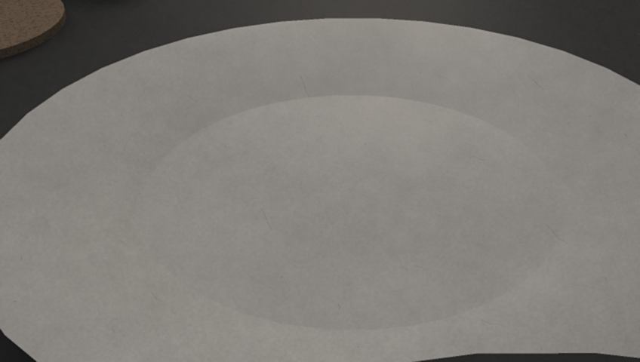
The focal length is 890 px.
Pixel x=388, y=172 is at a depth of 284 millimeters.
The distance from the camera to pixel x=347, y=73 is 337 millimeters.
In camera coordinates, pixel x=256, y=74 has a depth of 335 millimeters.
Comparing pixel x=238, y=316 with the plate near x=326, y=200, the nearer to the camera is pixel x=238, y=316.
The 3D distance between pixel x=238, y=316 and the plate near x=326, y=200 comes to 58 millimeters.
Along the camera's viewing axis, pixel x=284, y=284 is 237 millimeters out.
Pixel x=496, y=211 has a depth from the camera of 265 millimeters.
